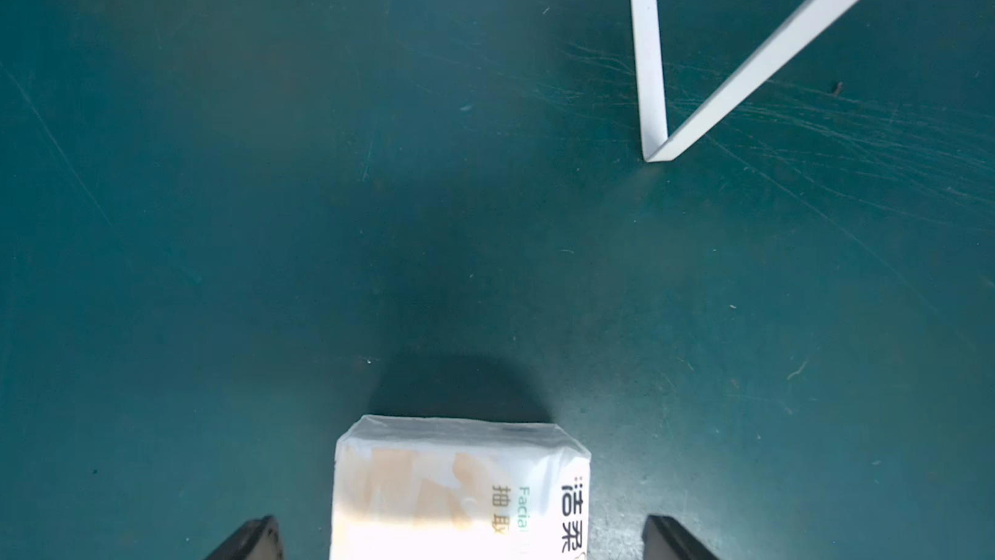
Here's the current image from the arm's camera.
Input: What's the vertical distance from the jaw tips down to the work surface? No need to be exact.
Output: I'd estimate 9 cm.
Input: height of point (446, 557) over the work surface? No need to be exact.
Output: It's 5 cm up.
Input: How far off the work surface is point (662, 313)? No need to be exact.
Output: Its height is 0 cm.
